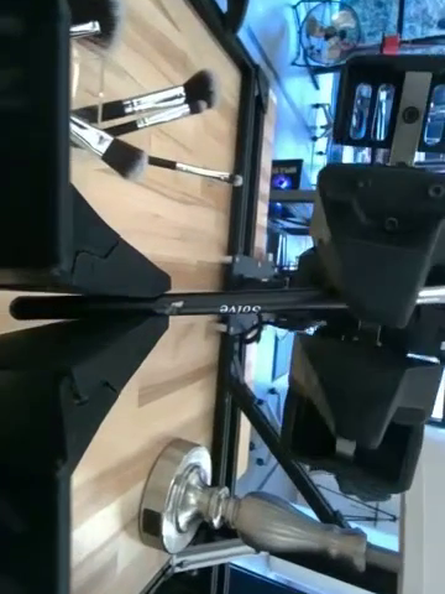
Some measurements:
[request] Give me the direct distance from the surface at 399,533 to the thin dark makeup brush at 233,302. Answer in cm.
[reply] 34.5
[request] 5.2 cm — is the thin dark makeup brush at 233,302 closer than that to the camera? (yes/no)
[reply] No.
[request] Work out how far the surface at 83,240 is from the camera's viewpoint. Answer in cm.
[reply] 6.1
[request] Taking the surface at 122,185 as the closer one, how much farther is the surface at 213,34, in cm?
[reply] 13.2
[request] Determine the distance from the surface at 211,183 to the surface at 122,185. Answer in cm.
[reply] 20.5
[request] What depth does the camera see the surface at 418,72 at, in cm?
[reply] 14.5
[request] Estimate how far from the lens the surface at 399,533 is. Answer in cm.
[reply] 34.8
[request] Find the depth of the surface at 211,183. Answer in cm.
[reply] 57.5
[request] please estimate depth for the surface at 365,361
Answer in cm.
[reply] 14.3
